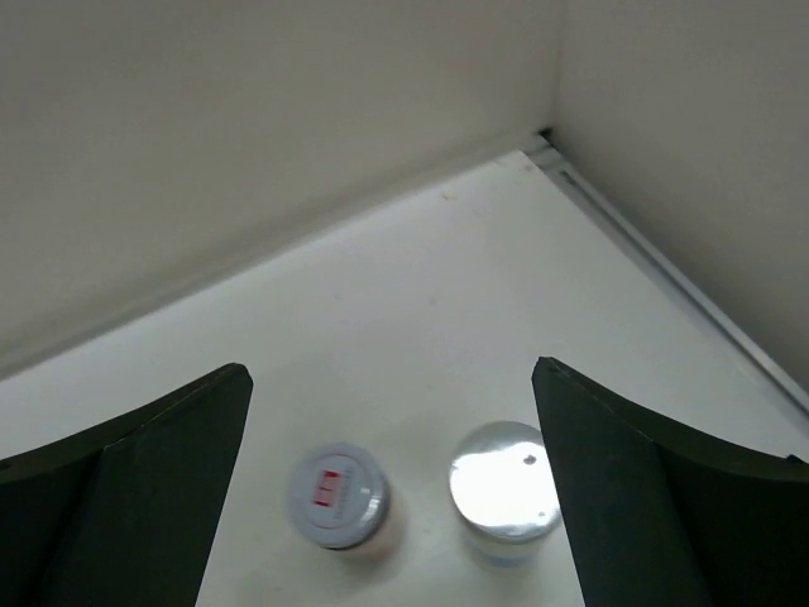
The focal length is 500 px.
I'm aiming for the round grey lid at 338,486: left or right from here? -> left
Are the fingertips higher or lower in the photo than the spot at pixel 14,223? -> lower
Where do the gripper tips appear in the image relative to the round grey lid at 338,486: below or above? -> above
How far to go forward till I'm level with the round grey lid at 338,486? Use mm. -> 31
